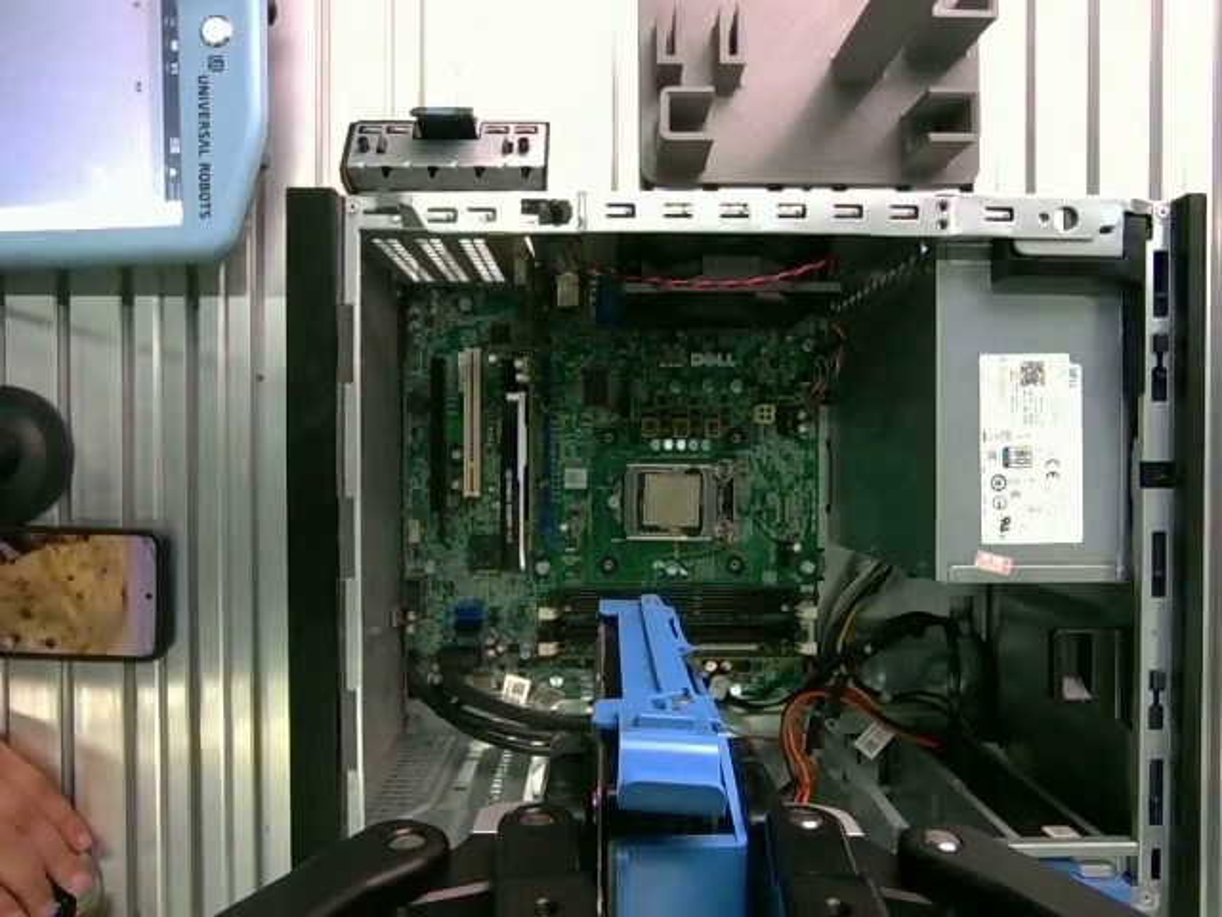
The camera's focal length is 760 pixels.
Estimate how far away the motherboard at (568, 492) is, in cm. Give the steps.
True size ≈ 24.2 cm
Edge pixels: (405, 492), (818, 492)
Apparent size = 818 − 405 = 413 px
Distance from the camera = focal length × true size / apparent size = 760 × 24.2 / 413 = 44.5 cm
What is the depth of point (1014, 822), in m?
0.331
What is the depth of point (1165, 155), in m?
0.467
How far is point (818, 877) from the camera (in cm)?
9.5
